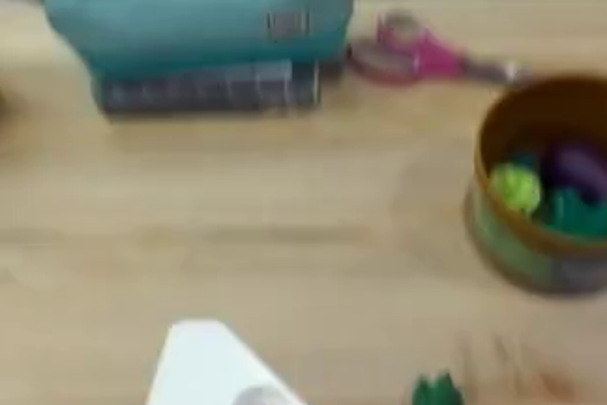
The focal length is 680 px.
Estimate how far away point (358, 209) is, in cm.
53.3
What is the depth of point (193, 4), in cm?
52.0
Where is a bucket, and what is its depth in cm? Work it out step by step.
Location: (591, 109)
Endpoints: (564, 291), (602, 75)
Size in the image = √((602 − 564)² + (291 − 75)²) = 219 px
Real size ≈ 14.9 cm
Distance from the camera = focal length × real size / size in the image = 680 × 14.9 / 219 = 46.3 cm
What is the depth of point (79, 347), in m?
0.48
